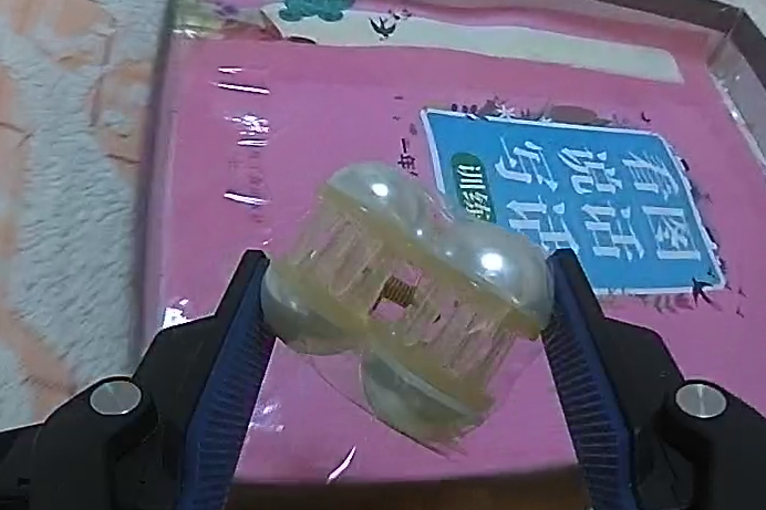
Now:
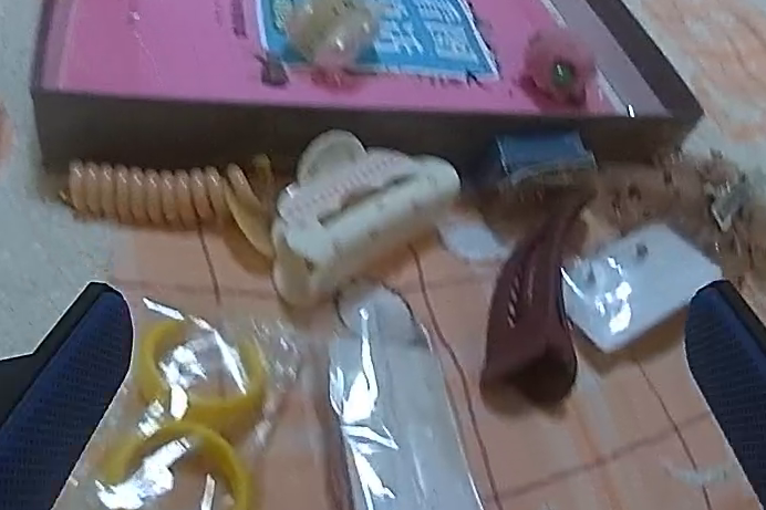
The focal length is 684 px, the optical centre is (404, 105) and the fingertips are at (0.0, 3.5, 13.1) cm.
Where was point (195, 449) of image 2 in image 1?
out of view
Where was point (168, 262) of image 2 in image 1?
out of view
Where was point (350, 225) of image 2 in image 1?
out of view
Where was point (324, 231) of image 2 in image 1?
out of view
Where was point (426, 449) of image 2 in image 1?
out of view
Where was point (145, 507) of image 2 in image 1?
out of view
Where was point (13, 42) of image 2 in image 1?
[81, 250]
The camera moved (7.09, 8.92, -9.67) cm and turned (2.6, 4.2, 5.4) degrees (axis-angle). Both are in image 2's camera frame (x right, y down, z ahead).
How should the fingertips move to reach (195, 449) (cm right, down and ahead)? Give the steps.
Same point in image 1: out of view, so can't triangulate
Estimated depth ≈ 15.7 cm
Right of the camera ≈ -5.5 cm
Down from the camera ≈ 9.1 cm
Offset = (right, down, depth) − fingertips = (-5.5, 9.1, 15.7) − (0.0, 3.5, 13.1) = (-5.5, 5.6, 2.6) cm
Between the fingers? no
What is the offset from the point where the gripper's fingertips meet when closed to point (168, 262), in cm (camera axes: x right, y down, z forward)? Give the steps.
Same point in image 1: out of view, so can't triangulate
Estimated depth ≈ 21.2 cm
Right of the camera ≈ -7.8 cm
Down from the camera ≈ 5.2 cm
Offset = (right, down, depth) − fingertips = (-7.8, 5.2, 21.2) − (0.0, 3.5, 13.1) = (-7.8, 1.7, 8.1) cm
Between the fingers? no
